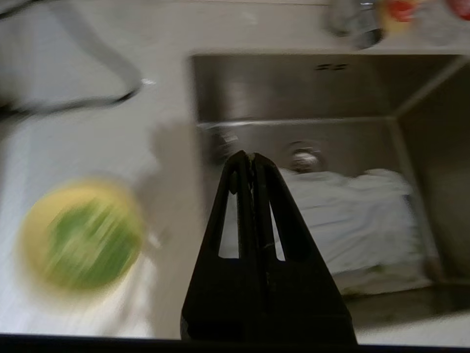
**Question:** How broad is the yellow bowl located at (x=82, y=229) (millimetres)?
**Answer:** 120

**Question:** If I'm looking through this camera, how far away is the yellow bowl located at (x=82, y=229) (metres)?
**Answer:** 0.343

